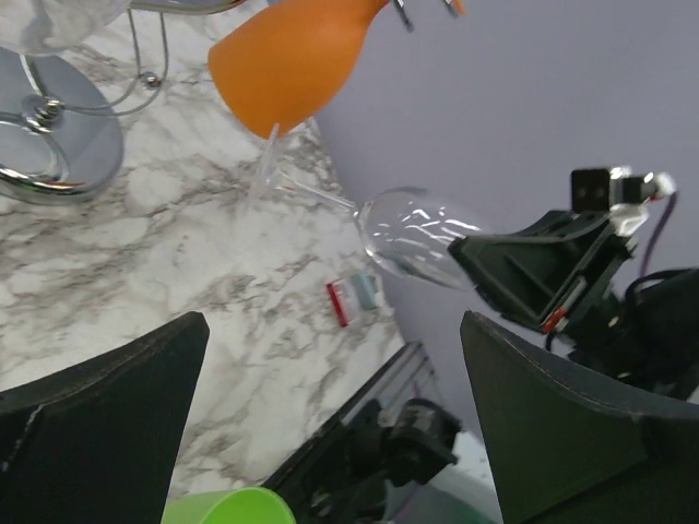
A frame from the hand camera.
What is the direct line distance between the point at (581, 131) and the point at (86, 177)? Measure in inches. roughly 24.9 inches
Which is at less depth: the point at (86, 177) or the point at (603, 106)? the point at (86, 177)
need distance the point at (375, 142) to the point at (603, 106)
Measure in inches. roughly 14.2 inches
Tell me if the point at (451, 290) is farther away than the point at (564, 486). yes
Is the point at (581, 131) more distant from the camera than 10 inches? yes
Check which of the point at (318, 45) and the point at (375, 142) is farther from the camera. the point at (375, 142)
